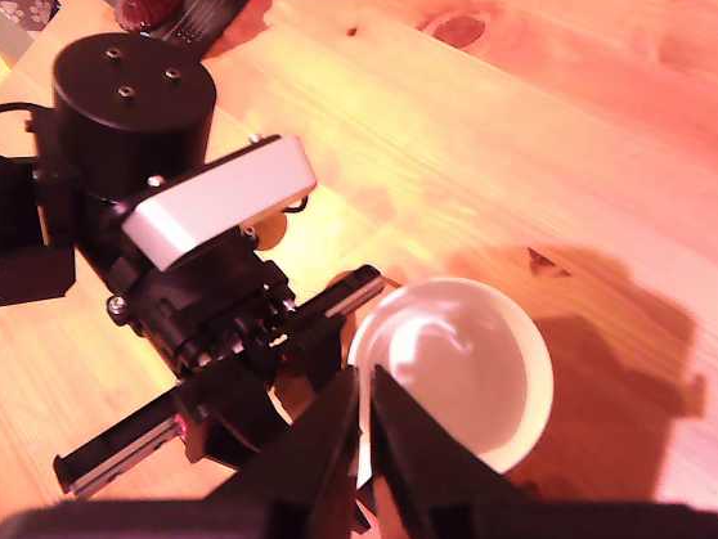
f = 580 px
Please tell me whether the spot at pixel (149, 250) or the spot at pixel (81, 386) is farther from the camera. the spot at pixel (81, 386)
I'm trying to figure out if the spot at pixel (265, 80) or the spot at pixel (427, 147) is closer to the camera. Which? the spot at pixel (427, 147)
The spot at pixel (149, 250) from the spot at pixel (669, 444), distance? 27.0 cm
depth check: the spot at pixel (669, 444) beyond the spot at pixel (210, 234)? yes
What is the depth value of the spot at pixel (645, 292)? 33.0 cm
